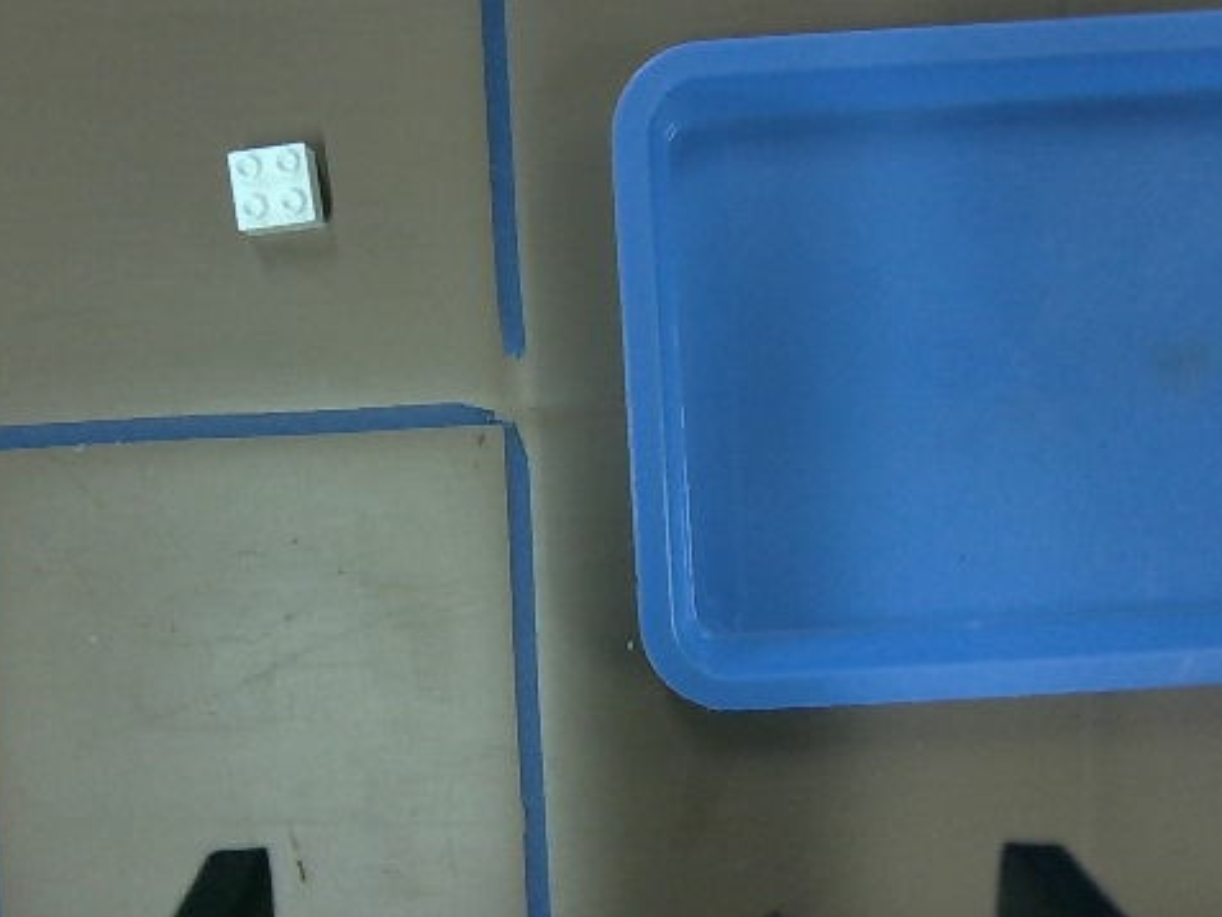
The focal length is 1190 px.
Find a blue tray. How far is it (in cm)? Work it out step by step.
Position in the image: (990, 300)
Opposite edges: (984, 27), (1021, 692)
Span in the image = sqrt((1021 - 984)**2 + (692 - 27)**2) = 666 px
True span ~ 26.2 cm
Distance from the camera = focal length * true span / span in the image = 1190 * 26.2 / 666 = 46.8 cm
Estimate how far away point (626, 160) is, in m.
0.46
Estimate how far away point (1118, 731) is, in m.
0.51
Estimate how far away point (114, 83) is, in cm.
49.8
